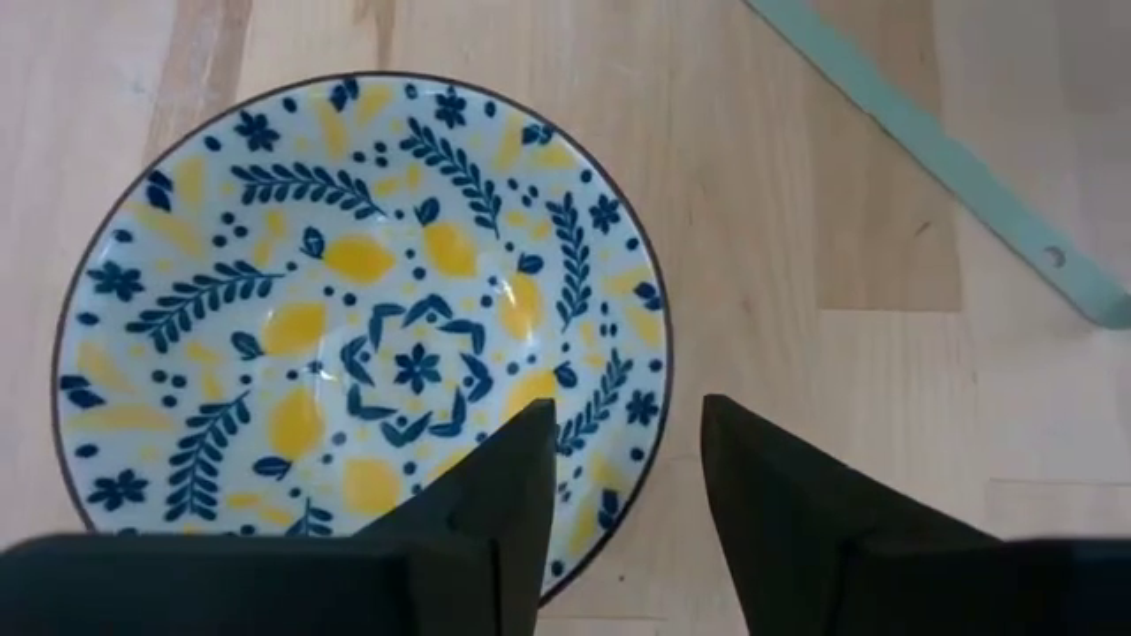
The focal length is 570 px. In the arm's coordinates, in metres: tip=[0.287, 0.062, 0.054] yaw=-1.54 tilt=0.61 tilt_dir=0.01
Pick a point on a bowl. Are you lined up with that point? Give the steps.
Bowl: at (366, 272)
Where the gripper would land if lowered straight down: (616, 424)
Offset right in the picture ≈ -0.066 m
Offset up in the picture ≈ 0.042 m
Picture right, in the arm's axes = (cos(yaw), sin(yaw)) = (cos(-1.54), sin(-1.54)) = (0.031, -1.000)
Picture up, in the arm's axes = (-sin(yaw), cos(yaw)) = (1.000, 0.031)
Move = offset right × picture right + offset up × picture up = -0.066 × (0.031, -1.000) + 0.042 × (1.000, 0.031) = (0.040, 0.067) m
Goal = tip + move = (0.287, 0.062) + (0.040, 0.067) = (0.327, 0.129) m
Distance to move = √(0.040² + 0.067²) = 0.078 m
Lined up (within 0.02 m)? 0.078 ≥ 0.02, so no
